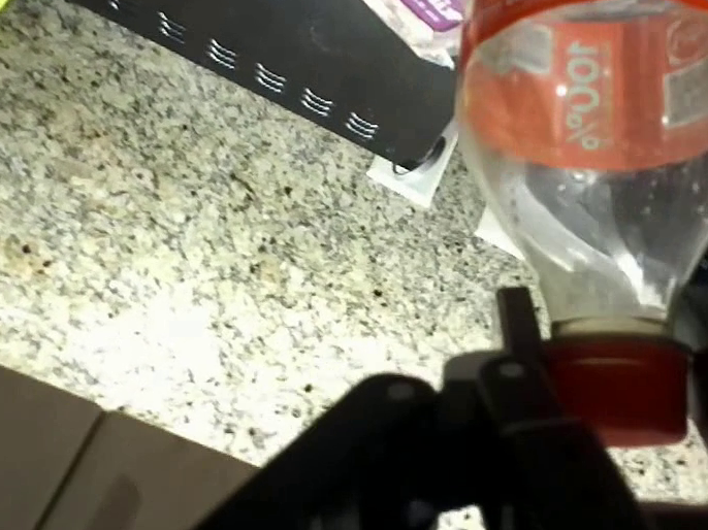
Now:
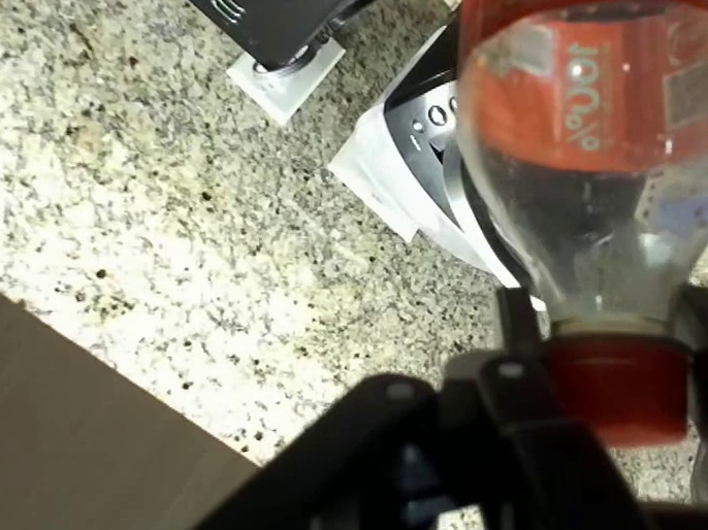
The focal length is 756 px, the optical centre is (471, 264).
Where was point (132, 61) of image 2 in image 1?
[287, 190]
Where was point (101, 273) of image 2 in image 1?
[308, 387]
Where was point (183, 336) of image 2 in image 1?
hidden
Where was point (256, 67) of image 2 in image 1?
[395, 168]
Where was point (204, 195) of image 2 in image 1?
[376, 292]
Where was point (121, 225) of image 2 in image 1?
[314, 340]
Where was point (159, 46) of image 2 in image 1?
[305, 170]
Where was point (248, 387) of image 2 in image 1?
hidden
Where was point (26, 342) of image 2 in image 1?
hidden
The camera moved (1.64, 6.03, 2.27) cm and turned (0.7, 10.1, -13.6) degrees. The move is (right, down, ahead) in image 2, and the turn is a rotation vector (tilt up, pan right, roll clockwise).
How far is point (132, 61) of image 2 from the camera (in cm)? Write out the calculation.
In image 1: (287, 190)
Lens distortion: small
With the camera's turn undone = (287, 190) rotated by (-0.7, -10.1, 13.6) degrees = (163, 135)
Parallax in y = 135 - 61 = 74 px
Pixels from centre = 135 - 264 = -129 px
Depth = (focal length * move down - pixels from centre * move ahead) / parallax = (756 * 6.03 - (-129) * 2.27) / 74 = (4558.68 - (-292.83)) / 74 = 4851.51 / 74 = 65.6 cm
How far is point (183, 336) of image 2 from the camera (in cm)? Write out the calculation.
In image 1: hidden, so can't triangulate
Estimated depth ≈ 64.4 cm
